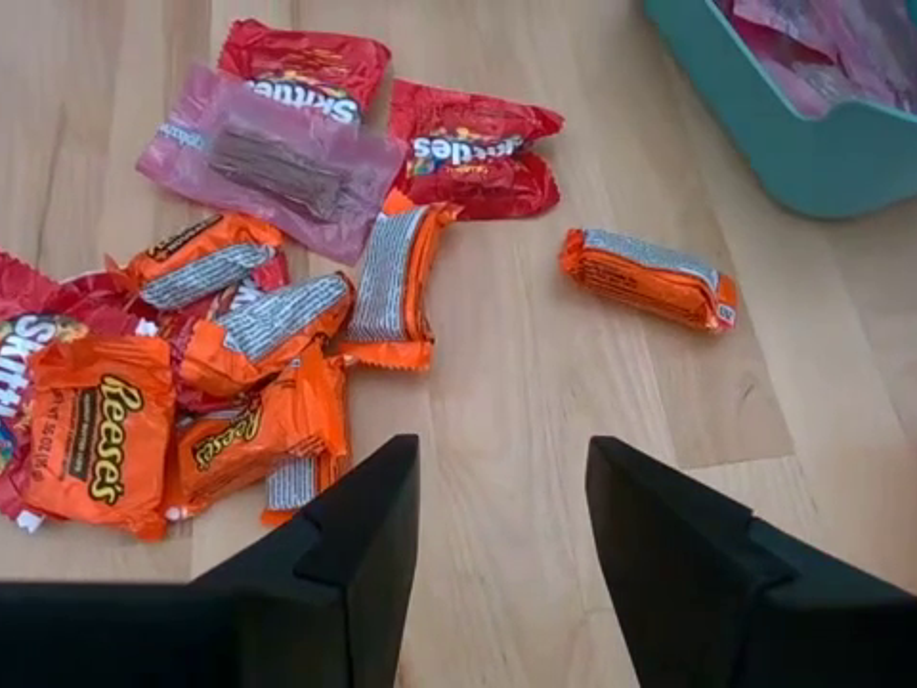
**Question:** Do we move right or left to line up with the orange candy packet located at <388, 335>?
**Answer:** left

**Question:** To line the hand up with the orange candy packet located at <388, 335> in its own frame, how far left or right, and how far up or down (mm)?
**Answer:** 34mm left and 24mm down

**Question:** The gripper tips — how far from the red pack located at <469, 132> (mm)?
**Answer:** around 211mm

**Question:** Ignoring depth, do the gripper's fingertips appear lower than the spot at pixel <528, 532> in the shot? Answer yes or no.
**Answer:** no

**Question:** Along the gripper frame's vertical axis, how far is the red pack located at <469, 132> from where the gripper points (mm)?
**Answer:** 50mm up

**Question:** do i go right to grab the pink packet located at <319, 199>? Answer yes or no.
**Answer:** no

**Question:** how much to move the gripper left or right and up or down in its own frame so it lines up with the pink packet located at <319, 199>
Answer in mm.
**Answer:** 69mm left and 22mm up

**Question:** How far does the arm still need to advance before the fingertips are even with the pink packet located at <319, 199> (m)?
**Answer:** around 0.186m

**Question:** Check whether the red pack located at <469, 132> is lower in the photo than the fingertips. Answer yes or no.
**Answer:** no

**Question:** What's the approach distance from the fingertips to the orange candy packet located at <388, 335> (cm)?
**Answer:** around 13.2cm

